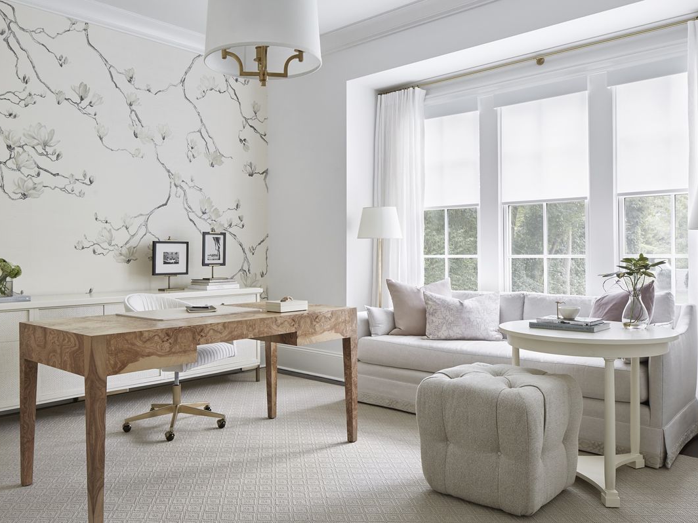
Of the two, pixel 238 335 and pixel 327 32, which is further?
pixel 327 32

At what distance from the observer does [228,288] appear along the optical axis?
15.1 feet

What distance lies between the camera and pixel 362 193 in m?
4.98

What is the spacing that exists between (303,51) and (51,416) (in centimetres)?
296

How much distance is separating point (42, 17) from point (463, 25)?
3023 mm

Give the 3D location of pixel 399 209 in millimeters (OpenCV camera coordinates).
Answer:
(443, -456, 4910)

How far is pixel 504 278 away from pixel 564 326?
1874 millimetres

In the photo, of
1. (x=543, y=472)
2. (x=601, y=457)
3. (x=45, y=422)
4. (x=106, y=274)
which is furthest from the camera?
(x=106, y=274)

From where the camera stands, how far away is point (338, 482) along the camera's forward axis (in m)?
2.63

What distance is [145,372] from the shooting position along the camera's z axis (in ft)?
12.9

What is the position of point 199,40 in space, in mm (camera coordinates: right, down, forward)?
(-1303, -1925, 4859)

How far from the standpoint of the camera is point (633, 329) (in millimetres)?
2701

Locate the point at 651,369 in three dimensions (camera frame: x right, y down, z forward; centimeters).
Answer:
(150, 54, 282)

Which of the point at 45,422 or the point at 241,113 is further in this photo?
the point at 241,113

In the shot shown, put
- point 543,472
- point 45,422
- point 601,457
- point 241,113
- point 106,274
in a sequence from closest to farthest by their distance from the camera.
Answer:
point 543,472, point 601,457, point 45,422, point 106,274, point 241,113

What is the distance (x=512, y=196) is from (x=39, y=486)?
12.1ft

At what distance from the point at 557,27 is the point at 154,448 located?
3620mm

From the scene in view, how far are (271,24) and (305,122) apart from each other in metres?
3.07

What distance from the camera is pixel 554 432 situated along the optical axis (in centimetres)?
231

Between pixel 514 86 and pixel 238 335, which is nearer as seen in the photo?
pixel 238 335

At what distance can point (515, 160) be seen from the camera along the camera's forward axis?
445 cm

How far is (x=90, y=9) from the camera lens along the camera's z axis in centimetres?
415

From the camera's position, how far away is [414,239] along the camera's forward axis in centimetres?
488
